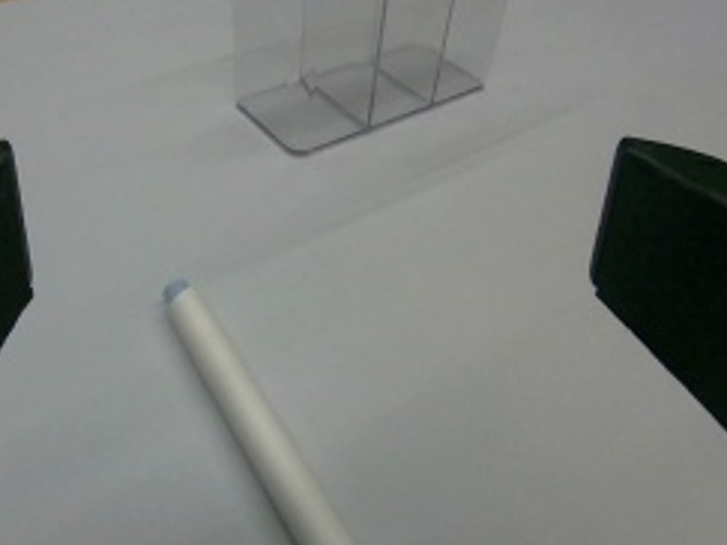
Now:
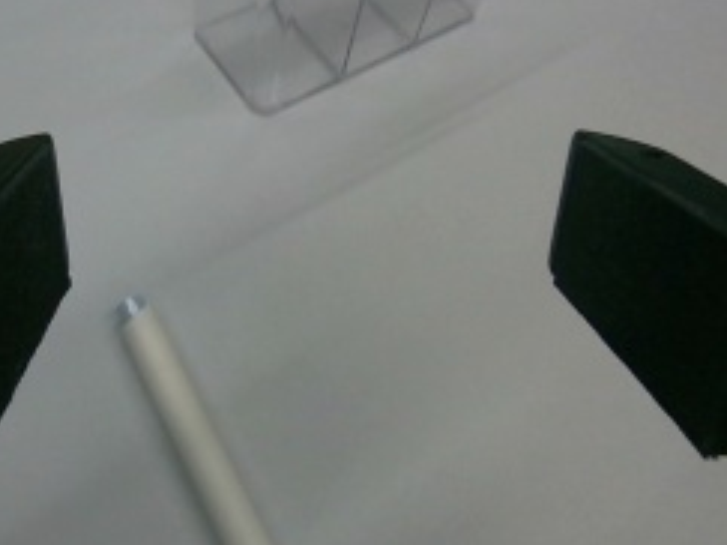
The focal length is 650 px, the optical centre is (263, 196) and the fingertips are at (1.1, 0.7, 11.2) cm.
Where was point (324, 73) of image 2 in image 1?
[352, 126]
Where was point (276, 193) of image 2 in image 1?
[313, 213]
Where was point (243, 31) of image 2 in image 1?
[278, 101]
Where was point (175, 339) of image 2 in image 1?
[218, 318]
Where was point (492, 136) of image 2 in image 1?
[512, 171]
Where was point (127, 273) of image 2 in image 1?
[172, 275]
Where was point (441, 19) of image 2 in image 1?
[453, 88]
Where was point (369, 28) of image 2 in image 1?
[390, 96]
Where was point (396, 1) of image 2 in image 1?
[412, 78]
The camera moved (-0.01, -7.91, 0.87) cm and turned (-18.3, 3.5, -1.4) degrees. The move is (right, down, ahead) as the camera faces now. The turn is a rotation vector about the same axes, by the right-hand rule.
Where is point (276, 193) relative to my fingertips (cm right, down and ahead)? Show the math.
Match in image 1: (313, 213)
Lens distortion: small
With the camera's turn undone = (313, 213) rotated by (18.3, -3.5, 1.4) degrees = (276, 1)
Disparity in y = 1 - 193 = -192 px
Pixels from centre = 1 - 196 = -195 px
Depth = (focal length * move down - pixels from centre * move ahead) / disparity = (650 * (-7.91) - (-195) * 0.87) / (-192) = (-5141.5 - (-169.65)) / (-192) = -4971.85 / (-192) = 25.9 cm
Right of the camera = (x - centre x) * depth / focal length = (276 - 263) * 25.9 / 650 = 0.5 cm
Down from the camera = (y - centre y) * depth / focal length = (193 - 196) * 25.9 / 650 = -0.1 cm
From the fingertips = (right, down, depth) - fingertips = (0.5, -0.1, 25.9) - (1.1, 0.7, 11.2) = (-0.6, -0.8, 14.7) cm
If I closed now, would that point be between the fingertips? no
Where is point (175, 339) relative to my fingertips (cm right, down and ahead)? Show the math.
Match in image 1: (218, 318)
Lens distortion: small
With the camera's turn undone = (218, 318) rotated by (18.3, -3.5, 1.4) degrees = (178, 107)
Disparity in y = 107 - 339 = -232 px
Pixels from centre = 107 - 196 = -89 px
Depth = (focal length * move down - pixels from centre * move ahead) / disparity = (650 * (-7.91) - (-89) * 0.87) / (-232) = (-5141.5 - (-77.43)) / (-232) = -5064.07 / (-232) = 21.8 cm
Right of the camera = (x - centre x) * depth / focal length = (175 - 263) * 21.8 / 650 = -3.0 cm
Down from the camera = (y - centre y) * depth / focal length = (339 - 196) * 21.8 / 650 = 4.8 cm
From the fingertips = (right, down, depth) - fingertips = (-3.0, 4.8, 21.8) - (1.1, 0.7, 11.2) = (-4.1, 4.1, 10.6) cm
If I closed now, would that point be between the fingertips? no
